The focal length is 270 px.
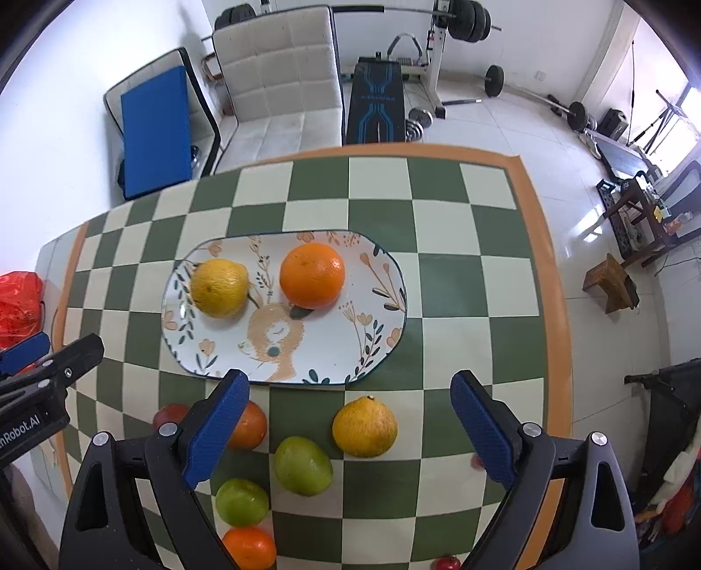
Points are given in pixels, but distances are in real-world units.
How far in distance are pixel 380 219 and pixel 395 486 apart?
30.5 cm

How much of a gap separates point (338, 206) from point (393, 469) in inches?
12.24

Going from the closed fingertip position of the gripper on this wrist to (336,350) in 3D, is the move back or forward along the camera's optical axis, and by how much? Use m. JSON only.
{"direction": "forward", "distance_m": 0.139}

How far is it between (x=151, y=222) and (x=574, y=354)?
155.3 centimetres

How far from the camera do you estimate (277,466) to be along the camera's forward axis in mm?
207

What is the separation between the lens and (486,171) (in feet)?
1.085

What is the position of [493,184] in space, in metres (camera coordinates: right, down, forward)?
(0.210, -0.162, 0.324)

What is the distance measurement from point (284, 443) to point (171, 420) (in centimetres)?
12.1

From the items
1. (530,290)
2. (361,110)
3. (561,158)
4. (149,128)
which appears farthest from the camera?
(561,158)

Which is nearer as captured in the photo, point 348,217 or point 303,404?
point 303,404

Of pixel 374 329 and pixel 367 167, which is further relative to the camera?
pixel 367 167

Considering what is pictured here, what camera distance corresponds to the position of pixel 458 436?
243 mm

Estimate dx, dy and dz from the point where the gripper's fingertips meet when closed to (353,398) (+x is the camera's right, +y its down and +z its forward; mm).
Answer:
(4, 66, 133)

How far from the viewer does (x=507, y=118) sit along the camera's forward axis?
1.363 meters

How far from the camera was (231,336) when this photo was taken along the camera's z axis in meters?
0.278

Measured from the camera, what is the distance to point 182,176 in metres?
0.714

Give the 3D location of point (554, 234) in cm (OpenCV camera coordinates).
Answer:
(109.5, -33.4, 109.4)

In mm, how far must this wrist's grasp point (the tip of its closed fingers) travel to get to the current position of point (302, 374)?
133

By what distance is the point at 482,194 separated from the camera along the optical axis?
320 mm

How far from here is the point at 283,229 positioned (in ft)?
1.049

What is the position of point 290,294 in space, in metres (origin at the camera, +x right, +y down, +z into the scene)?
(-0.054, -0.003, 0.250)

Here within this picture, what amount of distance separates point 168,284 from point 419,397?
31.6 cm

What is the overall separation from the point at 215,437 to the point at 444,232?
0.308m

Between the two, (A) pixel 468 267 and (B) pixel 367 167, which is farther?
(B) pixel 367 167

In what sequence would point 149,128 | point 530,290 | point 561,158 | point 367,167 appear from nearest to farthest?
point 530,290
point 367,167
point 149,128
point 561,158

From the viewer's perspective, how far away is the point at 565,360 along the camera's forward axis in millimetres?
250

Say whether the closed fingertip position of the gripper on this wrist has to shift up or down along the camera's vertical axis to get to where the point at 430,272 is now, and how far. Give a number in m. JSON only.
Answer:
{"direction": "up", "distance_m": 0.065}
